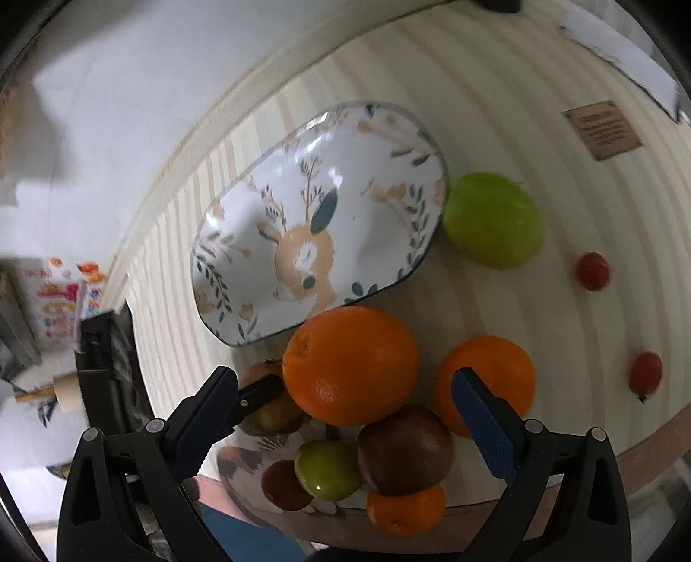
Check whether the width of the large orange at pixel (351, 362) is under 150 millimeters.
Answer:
yes
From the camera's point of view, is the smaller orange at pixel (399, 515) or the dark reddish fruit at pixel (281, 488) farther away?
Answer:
the dark reddish fruit
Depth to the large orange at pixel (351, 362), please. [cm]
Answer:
~13.3 centimeters
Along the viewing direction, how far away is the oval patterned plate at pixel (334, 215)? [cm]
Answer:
~20.5 centimeters
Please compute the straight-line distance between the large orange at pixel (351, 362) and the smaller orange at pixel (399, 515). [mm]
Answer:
~128 millimeters
